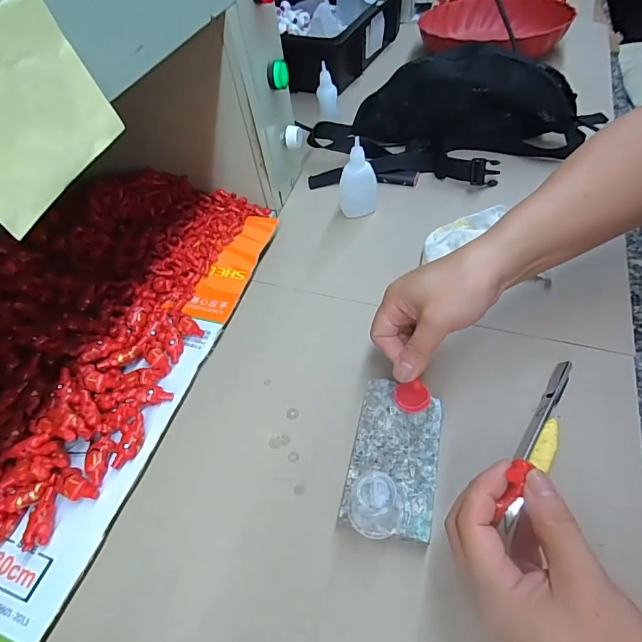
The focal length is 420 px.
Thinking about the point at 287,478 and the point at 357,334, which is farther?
the point at 357,334

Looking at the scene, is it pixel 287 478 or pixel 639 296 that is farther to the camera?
pixel 639 296

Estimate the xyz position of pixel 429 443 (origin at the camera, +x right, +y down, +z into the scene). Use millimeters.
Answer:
(79, 90, 306)

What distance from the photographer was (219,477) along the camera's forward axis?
1.065ft

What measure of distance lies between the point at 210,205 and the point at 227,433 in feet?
0.955

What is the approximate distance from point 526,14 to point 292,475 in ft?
3.065

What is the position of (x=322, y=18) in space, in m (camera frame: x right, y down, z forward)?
(0.003, -0.482, 0.667)

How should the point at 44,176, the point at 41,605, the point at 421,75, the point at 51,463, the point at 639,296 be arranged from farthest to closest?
the point at 421,75 > the point at 639,296 > the point at 51,463 > the point at 41,605 > the point at 44,176

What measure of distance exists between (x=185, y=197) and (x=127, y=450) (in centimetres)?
31.0

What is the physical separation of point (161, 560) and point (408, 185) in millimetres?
475

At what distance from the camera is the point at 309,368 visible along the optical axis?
0.382 meters

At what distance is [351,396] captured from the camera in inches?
14.14

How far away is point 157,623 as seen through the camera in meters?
0.271

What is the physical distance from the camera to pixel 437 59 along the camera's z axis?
0.531m

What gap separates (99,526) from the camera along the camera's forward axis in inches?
11.81

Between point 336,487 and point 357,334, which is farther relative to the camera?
point 357,334

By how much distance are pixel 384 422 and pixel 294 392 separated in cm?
8.6

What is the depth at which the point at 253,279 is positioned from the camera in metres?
0.450

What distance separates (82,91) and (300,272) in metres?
0.257

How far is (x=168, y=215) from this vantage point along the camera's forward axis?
487 mm

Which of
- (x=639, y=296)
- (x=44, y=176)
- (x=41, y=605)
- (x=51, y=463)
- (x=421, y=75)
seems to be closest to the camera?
(x=44, y=176)

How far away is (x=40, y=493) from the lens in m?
0.307

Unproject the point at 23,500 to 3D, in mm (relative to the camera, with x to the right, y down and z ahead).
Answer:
(-214, 129, 301)
